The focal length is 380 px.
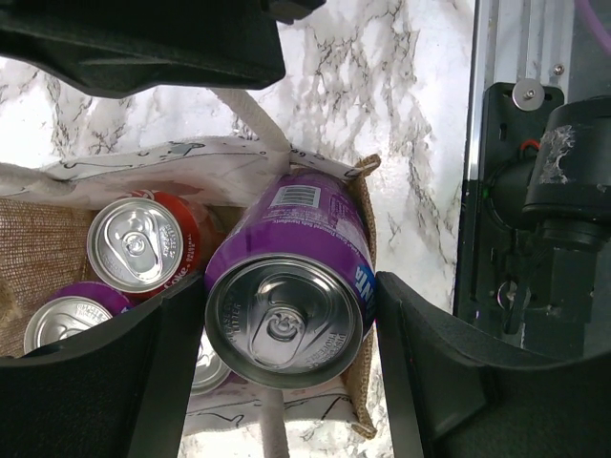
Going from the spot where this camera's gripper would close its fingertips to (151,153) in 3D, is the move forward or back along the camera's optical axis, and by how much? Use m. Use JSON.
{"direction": "forward", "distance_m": 0.032}

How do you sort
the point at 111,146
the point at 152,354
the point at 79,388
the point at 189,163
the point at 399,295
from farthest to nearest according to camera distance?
the point at 111,146
the point at 189,163
the point at 399,295
the point at 152,354
the point at 79,388

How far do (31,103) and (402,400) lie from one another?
1.231 ft

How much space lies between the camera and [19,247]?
0.21 m

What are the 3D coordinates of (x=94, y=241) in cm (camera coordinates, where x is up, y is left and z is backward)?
(-0.4, 12.0, -20.9)

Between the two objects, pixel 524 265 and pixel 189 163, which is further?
pixel 524 265

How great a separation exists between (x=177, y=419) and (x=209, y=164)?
0.13 meters

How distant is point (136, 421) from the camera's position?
8.3cm

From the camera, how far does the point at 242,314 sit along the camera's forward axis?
0.13 meters

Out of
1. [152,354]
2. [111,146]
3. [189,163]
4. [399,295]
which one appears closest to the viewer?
[152,354]

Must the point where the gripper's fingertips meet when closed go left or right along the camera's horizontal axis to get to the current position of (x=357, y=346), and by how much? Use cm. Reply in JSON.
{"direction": "right", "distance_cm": 2.4}

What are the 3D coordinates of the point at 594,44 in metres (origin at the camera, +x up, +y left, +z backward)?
(0.175, -0.263, -0.342)

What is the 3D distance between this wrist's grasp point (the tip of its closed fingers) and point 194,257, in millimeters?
94

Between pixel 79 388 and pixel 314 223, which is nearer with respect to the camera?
pixel 79 388

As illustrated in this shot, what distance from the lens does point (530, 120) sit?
1.102ft

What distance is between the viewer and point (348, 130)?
1.090 feet

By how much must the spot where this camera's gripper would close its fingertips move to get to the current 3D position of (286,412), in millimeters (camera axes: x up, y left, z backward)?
(-73, 4, -42)

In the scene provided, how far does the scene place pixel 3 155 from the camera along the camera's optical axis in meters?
0.32

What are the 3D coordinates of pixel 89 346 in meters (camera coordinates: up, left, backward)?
(-0.023, 0.045, -0.076)

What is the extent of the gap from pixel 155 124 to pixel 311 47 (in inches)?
6.03

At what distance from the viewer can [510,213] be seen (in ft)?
1.04

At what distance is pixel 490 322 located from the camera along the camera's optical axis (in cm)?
34.2

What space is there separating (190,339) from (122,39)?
0.09m

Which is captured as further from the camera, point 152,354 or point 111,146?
point 111,146

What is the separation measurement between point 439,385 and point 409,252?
27.1 cm

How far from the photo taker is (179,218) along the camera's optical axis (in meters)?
0.21

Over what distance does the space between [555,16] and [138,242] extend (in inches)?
15.87
